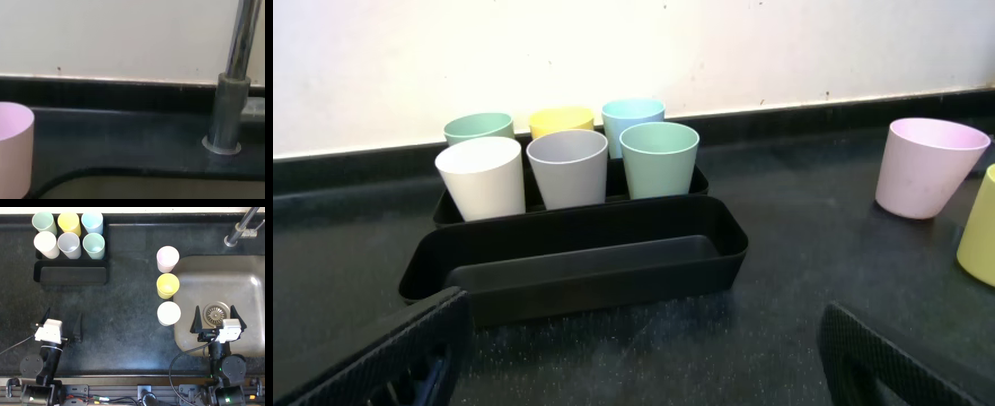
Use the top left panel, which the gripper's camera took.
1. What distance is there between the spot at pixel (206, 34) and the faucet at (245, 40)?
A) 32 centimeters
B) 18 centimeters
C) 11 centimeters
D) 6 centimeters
C
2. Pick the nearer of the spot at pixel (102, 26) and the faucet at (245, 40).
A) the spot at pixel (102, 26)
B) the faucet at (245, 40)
B
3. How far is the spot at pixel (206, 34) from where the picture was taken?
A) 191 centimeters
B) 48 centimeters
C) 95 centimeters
B
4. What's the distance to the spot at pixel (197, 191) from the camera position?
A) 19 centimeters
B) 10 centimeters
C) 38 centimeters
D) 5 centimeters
C
